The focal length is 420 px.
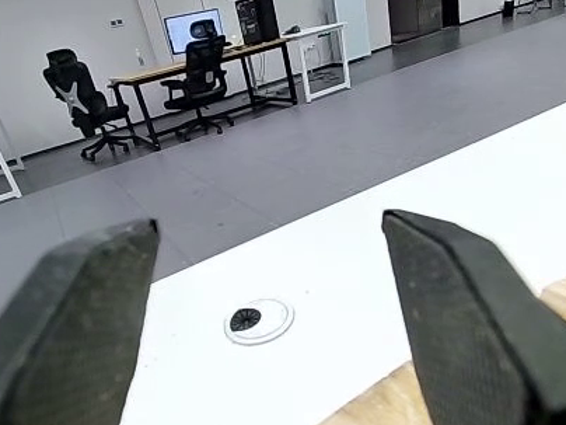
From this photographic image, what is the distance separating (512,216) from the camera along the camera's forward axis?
43.9 cm

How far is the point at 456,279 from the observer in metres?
0.070

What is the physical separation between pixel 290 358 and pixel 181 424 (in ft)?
0.294

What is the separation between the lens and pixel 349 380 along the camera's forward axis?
11.65 inches

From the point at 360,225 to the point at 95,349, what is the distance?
42.4 cm

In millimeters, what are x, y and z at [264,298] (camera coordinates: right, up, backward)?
(-18, -78, -387)

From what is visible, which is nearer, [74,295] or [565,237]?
[74,295]

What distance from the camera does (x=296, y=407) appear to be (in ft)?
0.913

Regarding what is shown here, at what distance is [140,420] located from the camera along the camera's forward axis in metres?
0.288

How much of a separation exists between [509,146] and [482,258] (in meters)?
0.590

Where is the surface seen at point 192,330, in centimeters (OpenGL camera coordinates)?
(-7.9, -10.2, -36.3)

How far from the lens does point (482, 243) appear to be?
0.074m

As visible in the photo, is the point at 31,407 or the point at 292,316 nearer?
the point at 31,407

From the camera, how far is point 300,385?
11.60 inches

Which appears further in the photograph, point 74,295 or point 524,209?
point 524,209

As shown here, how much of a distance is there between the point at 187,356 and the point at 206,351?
16mm

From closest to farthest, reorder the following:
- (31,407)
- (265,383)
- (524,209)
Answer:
(31,407) < (265,383) < (524,209)

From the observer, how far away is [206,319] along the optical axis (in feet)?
1.219

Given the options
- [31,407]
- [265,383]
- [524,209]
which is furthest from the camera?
[524,209]

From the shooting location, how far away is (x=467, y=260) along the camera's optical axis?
71mm

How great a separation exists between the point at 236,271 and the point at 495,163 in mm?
352

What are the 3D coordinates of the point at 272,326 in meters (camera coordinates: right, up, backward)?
(-0.009, -0.094, -0.352)

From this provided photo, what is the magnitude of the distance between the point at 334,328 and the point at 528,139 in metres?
0.429
